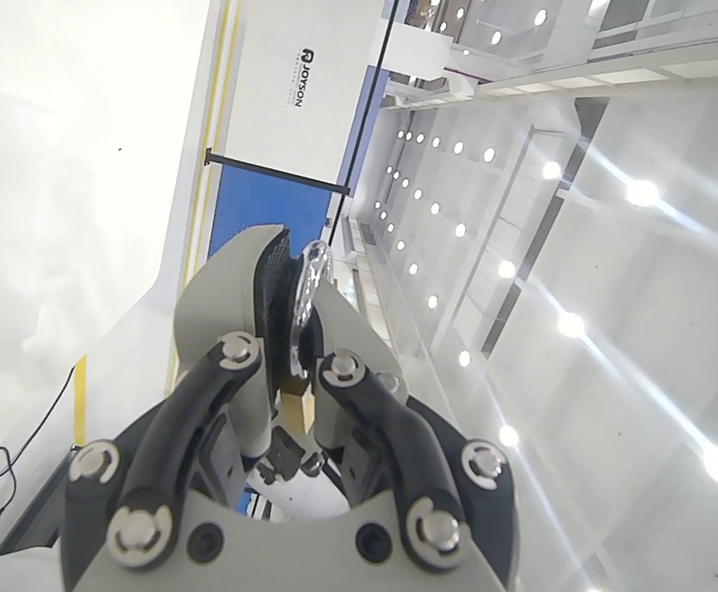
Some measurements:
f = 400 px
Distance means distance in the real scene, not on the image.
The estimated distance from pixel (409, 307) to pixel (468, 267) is 2.05 metres.
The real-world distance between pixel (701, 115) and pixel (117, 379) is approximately 8.32 metres.
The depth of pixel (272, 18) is 2.79 metres.
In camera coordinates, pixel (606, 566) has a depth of 7.33 metres.
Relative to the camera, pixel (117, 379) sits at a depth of 2.61 metres.
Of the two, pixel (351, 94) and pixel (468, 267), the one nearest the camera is pixel (351, 94).
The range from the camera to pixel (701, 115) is 6.13 metres.
